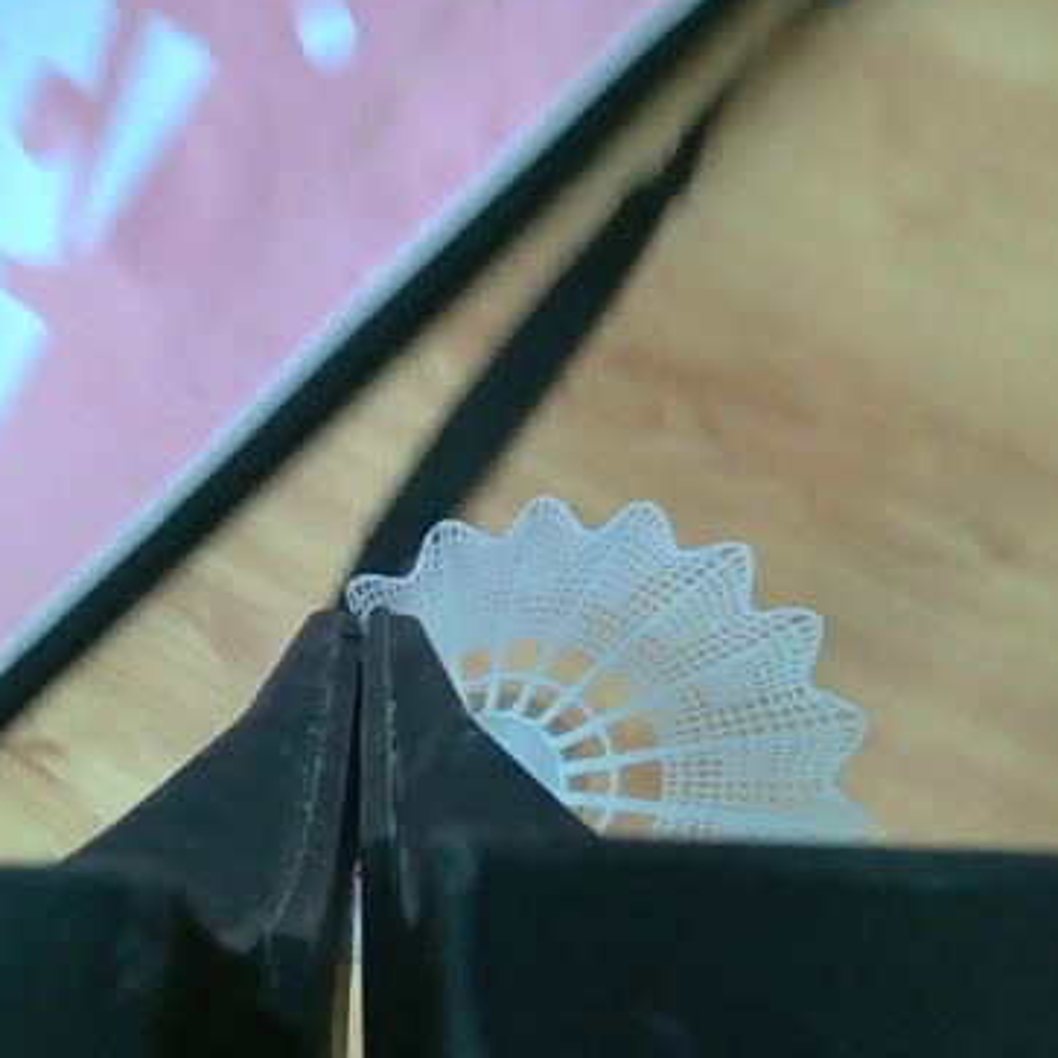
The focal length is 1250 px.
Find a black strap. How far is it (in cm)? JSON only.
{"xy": [514, 383], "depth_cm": 32.6}
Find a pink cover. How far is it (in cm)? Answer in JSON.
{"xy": [257, 16], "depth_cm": 34.2}
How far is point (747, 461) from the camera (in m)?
0.31
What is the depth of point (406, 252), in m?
0.33
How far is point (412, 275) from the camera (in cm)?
32.7
